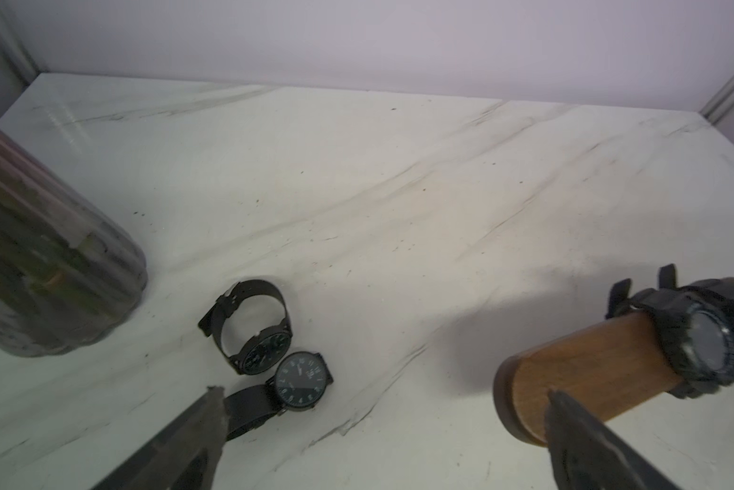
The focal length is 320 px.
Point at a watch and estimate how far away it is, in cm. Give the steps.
Position in the image: (265, 346)
Edge pixels: (225, 292), (280, 358)
Apparent size = sqrt((280 - 225)**2 + (358 - 292)**2) = 86 px
Actual size ~ 7.0 cm
Depth = focal length * actual size / apparent size = 320 * 7.0 / 86 = 26.0 cm
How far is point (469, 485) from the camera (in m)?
0.232
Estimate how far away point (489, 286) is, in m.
0.332
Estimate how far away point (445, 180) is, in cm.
41.7
